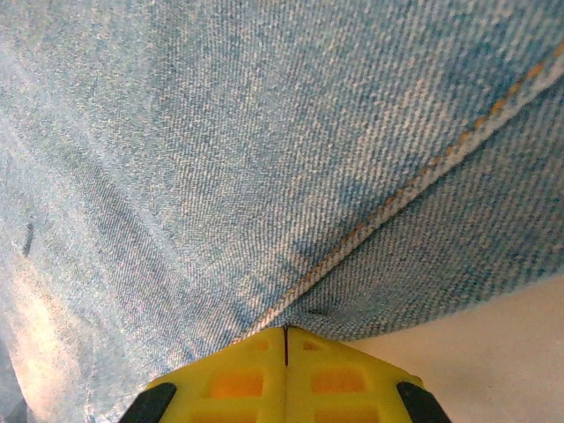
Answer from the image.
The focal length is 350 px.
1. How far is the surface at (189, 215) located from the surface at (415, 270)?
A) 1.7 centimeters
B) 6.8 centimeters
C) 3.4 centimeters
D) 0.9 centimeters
B) 6.8 centimeters
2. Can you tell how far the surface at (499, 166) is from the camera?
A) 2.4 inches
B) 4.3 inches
A) 2.4 inches
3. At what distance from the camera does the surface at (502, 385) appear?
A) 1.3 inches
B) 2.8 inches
B) 2.8 inches
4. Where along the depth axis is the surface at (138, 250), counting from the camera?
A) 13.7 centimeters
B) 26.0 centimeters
A) 13.7 centimeters
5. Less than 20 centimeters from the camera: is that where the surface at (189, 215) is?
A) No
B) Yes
B) Yes
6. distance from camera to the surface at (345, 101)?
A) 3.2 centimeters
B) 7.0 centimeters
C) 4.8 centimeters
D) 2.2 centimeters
B) 7.0 centimeters
